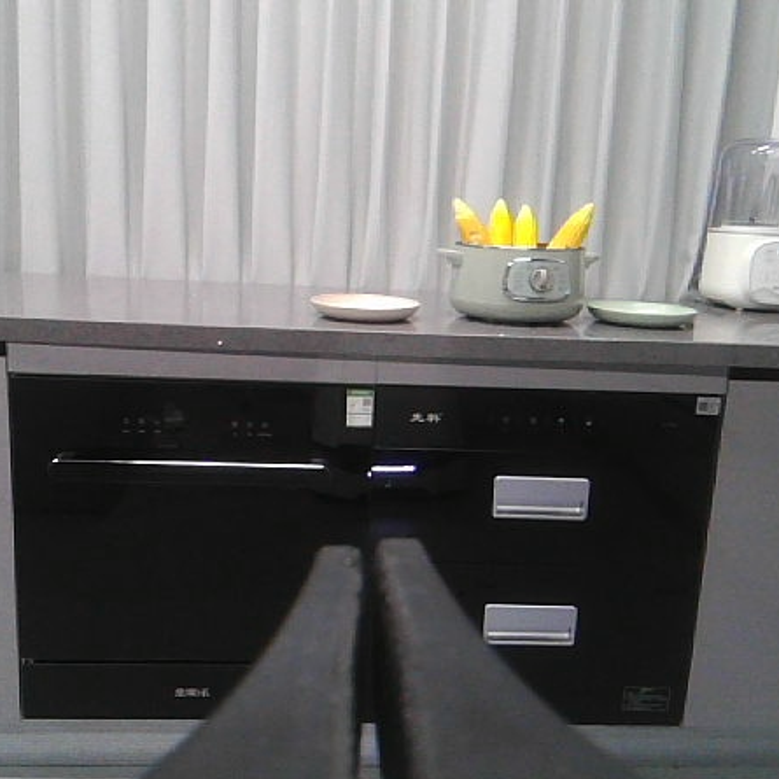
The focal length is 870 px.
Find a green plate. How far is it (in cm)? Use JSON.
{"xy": [641, 314], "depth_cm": 152.2}
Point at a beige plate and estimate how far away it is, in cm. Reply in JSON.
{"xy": [366, 307], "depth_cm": 158.4}
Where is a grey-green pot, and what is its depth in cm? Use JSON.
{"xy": [519, 286], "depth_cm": 145.7}
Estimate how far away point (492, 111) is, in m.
1.902
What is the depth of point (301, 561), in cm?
145.5
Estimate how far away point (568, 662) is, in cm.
153.7
